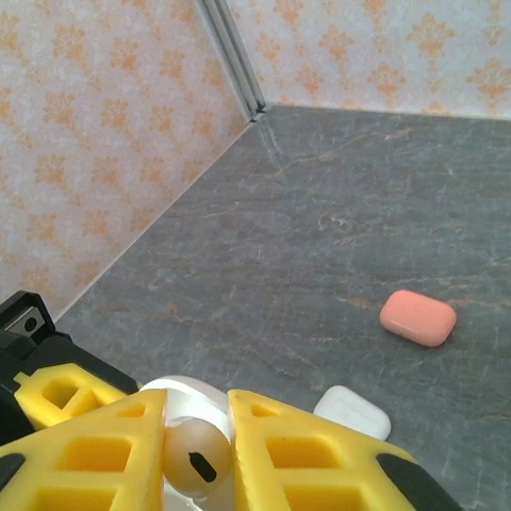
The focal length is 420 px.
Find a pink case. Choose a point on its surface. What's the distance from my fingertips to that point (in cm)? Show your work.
Where the fingertips would meet: at (200, 408), depth ≈ 9.3 cm
Pink case: at (421, 318), depth ≈ 37.3 cm
Forward = object depth - fingertip depth = 37.3 - 9.3 = 28.0 cm
Right of the fingertips ≈ 20.0 cm
Down from the fingertips ≈ 2.5 cm
Straight-line distance = √(forward² + right² + down²) = √(28.0² + 20.0² + 2.5²) = 34.5 cm
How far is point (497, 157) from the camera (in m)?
0.477
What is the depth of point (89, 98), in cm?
66.6
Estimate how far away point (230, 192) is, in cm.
67.1
